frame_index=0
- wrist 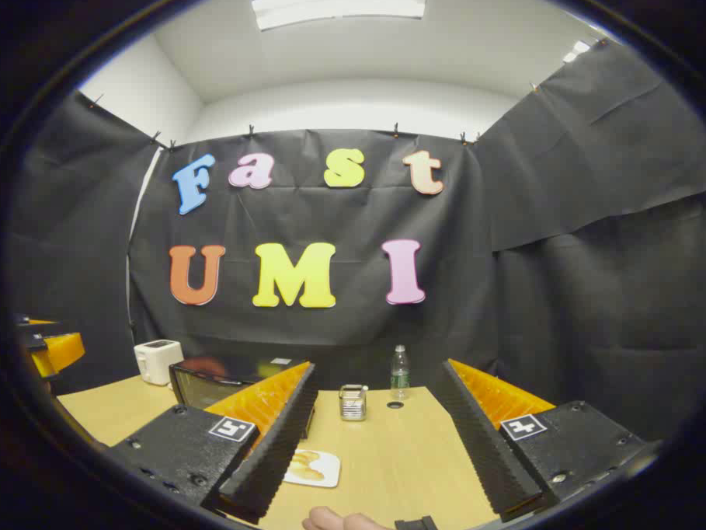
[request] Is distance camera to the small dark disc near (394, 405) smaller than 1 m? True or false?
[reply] True
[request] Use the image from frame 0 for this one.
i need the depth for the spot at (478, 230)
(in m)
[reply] 1.081
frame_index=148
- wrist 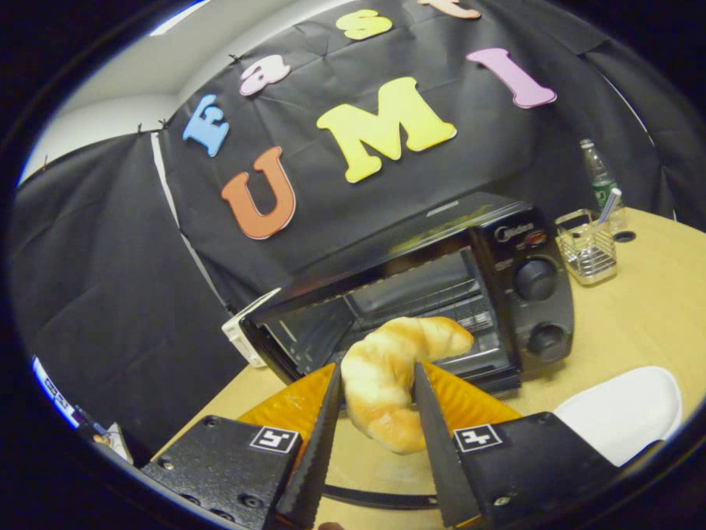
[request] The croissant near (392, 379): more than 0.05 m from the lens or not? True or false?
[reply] True
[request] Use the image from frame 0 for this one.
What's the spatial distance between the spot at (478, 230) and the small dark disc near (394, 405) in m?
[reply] 0.940
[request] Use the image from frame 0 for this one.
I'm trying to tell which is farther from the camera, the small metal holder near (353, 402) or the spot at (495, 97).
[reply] spot at (495, 97)
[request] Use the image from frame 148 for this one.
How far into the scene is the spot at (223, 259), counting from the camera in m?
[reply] 0.949
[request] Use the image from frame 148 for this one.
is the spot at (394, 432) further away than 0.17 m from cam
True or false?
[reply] False
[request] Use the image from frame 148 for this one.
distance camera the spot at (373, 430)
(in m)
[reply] 0.096
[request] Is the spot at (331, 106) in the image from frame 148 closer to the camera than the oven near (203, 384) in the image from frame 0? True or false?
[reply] False
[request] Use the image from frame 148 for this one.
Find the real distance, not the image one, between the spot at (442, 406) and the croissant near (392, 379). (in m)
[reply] 0.036
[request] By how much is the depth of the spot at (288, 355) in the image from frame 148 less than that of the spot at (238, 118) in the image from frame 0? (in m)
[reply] 1.045
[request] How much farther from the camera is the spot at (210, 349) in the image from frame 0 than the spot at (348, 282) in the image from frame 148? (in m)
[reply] 0.716
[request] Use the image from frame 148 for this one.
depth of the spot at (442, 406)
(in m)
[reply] 0.085
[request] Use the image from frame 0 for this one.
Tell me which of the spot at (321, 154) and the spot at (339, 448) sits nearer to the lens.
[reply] spot at (339, 448)
